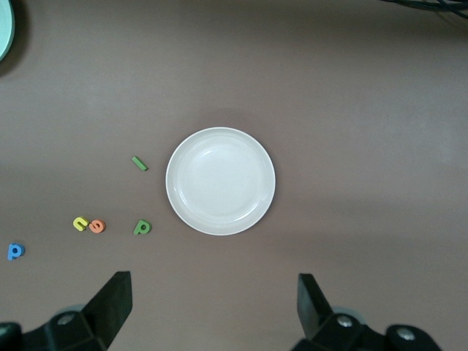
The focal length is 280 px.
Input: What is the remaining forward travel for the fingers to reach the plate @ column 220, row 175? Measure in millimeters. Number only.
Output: 373
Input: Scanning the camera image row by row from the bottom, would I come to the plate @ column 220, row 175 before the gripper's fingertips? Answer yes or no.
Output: no
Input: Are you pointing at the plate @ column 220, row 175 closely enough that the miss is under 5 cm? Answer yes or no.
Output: yes
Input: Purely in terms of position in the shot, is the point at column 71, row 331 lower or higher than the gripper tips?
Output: lower
